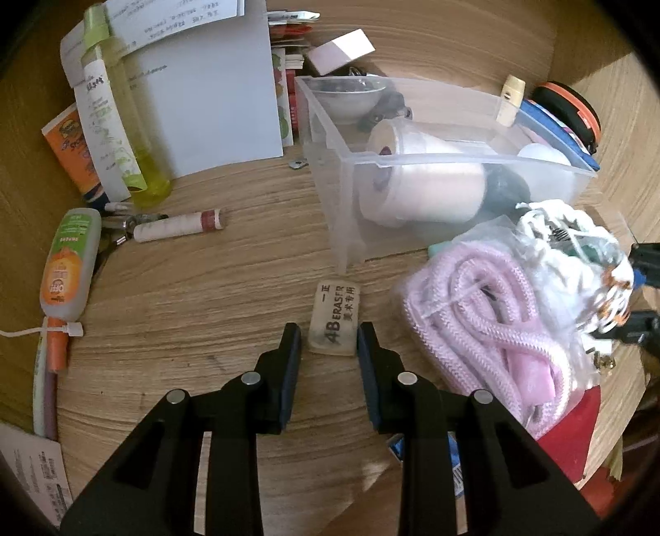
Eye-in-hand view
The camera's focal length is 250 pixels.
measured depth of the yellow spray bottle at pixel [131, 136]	145 millimetres
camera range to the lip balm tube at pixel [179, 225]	167 millimetres
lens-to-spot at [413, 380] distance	74 millimetres
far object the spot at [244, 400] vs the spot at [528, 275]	The spot at [528, 275]
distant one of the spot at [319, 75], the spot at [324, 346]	The spot at [319, 75]
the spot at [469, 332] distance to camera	101 millimetres
